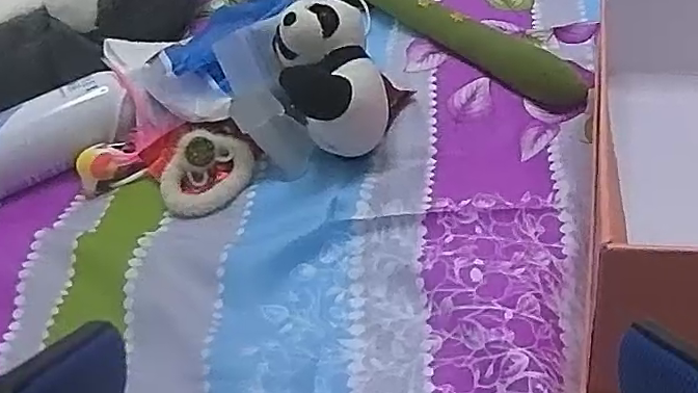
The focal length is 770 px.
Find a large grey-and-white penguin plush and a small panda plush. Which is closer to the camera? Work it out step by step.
Large grey-and-white penguin plush: pixel (5, 43), depth: about 55.7 cm
Small panda plush: pixel (334, 84), depth: about 45.5 cm
Compare the depths: 45.5 < 55.7
Closer: small panda plush
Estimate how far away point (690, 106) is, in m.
0.498
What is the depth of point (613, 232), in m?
0.262
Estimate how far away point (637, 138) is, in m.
0.481
